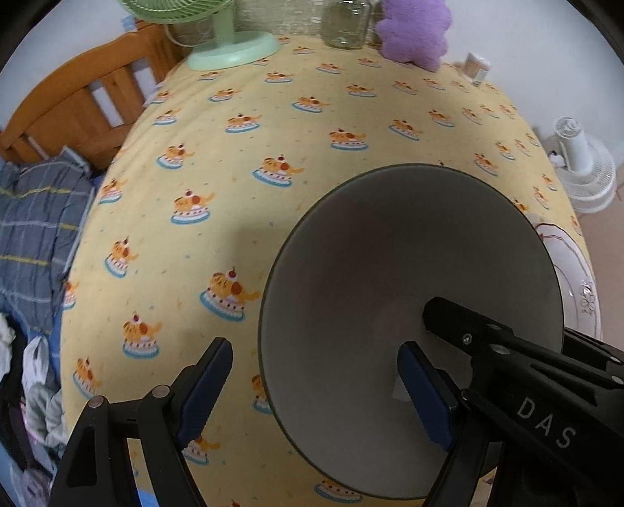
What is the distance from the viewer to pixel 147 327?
0.503 ft

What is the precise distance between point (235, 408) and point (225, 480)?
0.062 m

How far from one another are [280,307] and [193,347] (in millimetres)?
116

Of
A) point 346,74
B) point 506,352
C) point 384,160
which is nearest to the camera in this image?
point 506,352

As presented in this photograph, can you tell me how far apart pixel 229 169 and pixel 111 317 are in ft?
0.545

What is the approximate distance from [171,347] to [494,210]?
20.8 cm

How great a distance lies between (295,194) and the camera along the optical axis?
20.3cm

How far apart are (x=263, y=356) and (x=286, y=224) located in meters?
0.135

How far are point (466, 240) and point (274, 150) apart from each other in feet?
0.611

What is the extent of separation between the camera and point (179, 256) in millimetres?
177

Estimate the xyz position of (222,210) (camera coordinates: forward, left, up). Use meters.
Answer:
(0.194, 0.074, 0.036)

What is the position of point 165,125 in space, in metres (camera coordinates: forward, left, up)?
(0.237, 0.176, 0.159)

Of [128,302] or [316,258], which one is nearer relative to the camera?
[316,258]

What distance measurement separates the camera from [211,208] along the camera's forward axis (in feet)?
0.639

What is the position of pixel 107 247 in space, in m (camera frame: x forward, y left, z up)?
(0.175, 0.190, 0.011)

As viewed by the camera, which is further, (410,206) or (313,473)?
(313,473)

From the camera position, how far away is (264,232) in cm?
18.8

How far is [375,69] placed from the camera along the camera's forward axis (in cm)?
31.3

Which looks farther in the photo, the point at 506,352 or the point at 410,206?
the point at 410,206

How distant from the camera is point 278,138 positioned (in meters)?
0.229

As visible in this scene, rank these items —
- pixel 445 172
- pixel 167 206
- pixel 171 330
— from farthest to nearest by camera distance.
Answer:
pixel 167 206 → pixel 171 330 → pixel 445 172

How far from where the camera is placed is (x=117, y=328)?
0.490ft

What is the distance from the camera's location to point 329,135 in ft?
0.771
